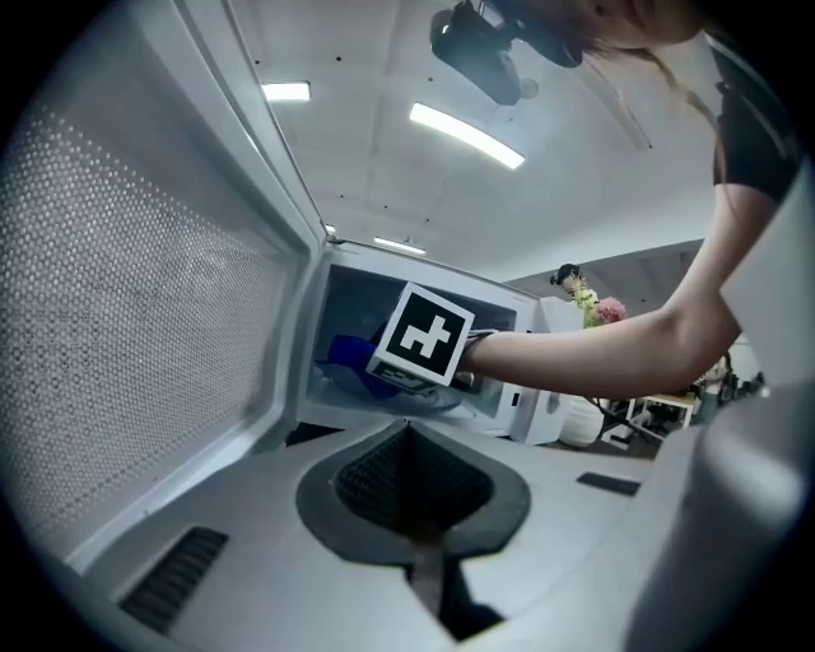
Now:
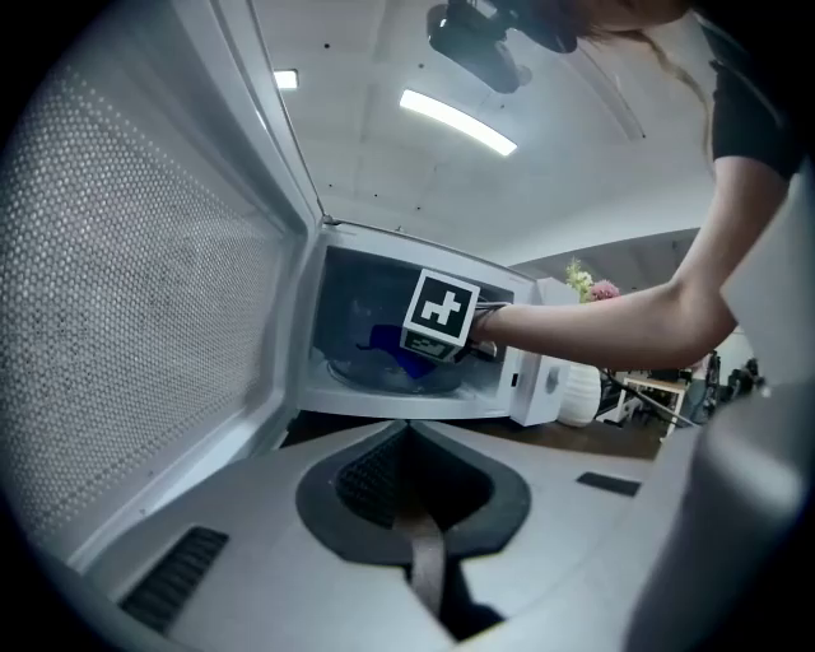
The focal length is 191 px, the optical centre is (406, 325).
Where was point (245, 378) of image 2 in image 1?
[245, 392]
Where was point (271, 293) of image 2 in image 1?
[274, 311]
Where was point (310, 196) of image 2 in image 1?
[311, 218]
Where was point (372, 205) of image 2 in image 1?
[382, 217]
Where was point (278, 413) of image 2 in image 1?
[277, 425]
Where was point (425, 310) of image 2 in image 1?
moved
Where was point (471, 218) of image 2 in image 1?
[479, 231]
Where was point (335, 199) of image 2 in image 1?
[346, 210]
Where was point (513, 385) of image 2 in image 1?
[514, 404]
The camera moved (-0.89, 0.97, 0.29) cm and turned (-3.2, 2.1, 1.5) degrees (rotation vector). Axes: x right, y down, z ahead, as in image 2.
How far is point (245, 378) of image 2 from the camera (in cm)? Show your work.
Match in image 1: (245, 392)
Lens distortion: too large to triangulate
Estimated depth ≈ 11.5 cm
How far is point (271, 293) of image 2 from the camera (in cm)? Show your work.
Match in image 1: (274, 311)
Lens distortion: too large to triangulate
Estimated depth ≈ 14.1 cm
